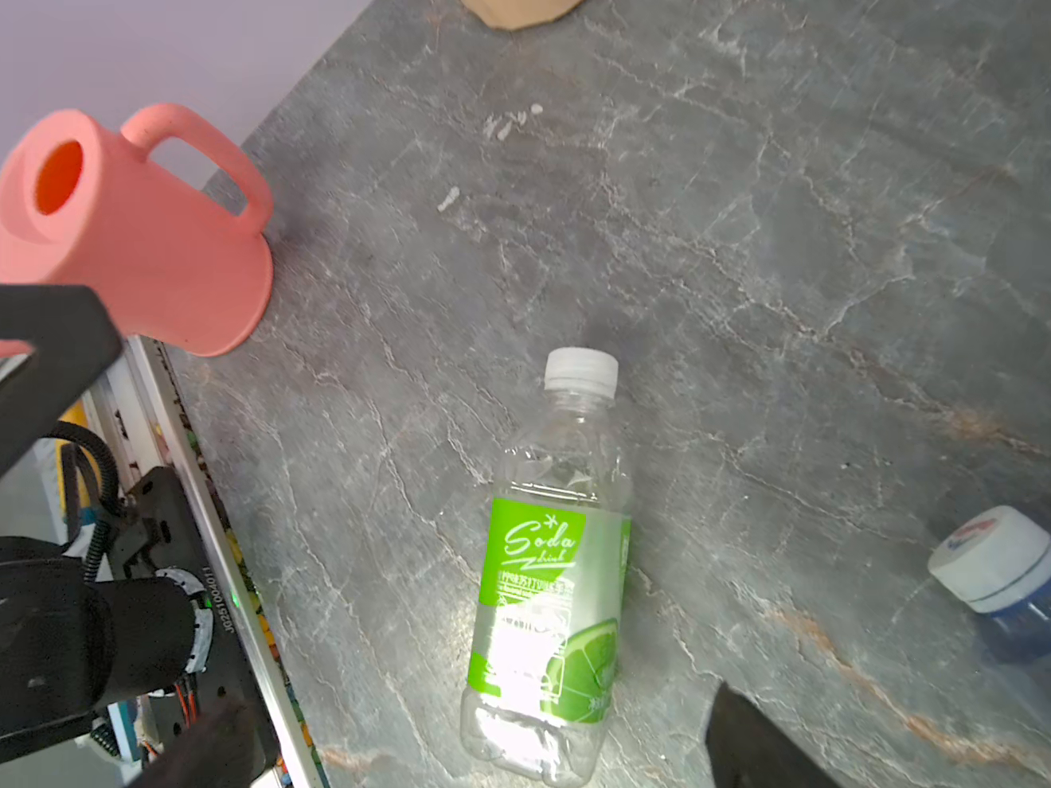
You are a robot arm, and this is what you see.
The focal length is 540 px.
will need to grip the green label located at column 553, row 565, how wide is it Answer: 5.5 centimeters
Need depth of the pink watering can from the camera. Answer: 26.8 centimeters
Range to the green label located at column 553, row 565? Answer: 21.0 centimeters
